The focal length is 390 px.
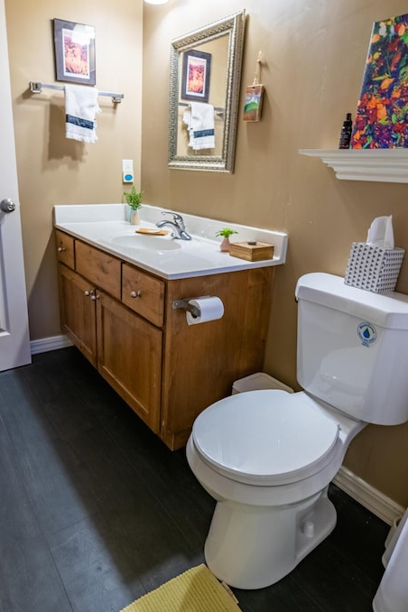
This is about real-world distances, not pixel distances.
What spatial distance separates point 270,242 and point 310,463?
34.5 inches

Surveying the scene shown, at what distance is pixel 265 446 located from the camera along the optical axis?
1.11m

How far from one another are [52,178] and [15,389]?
45.5 inches

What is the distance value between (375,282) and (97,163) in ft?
5.52

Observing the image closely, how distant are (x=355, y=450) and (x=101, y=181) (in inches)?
73.9

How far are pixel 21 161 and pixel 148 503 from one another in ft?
5.72

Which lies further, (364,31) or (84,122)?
(84,122)

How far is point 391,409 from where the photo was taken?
48.5 inches

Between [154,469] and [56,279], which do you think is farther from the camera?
[56,279]

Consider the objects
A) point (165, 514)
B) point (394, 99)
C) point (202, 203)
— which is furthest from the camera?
point (202, 203)

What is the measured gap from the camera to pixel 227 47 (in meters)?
1.66

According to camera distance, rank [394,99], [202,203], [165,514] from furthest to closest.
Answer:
[202,203] > [165,514] > [394,99]

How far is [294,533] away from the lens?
1230 millimetres

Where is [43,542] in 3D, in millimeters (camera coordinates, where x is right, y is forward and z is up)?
(-517, 1252, -754)

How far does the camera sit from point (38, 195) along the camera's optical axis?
2064 millimetres

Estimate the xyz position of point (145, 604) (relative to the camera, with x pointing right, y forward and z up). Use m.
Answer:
(-0.17, 1.12, -0.83)

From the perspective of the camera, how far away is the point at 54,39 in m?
1.88

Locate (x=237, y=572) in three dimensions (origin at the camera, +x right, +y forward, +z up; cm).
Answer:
(9, 118, -77)

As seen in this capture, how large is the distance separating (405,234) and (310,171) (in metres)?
0.42

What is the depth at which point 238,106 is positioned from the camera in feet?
5.47

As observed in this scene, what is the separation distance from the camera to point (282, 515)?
46.4 inches

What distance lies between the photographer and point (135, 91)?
2.23 meters

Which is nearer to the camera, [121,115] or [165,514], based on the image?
[165,514]
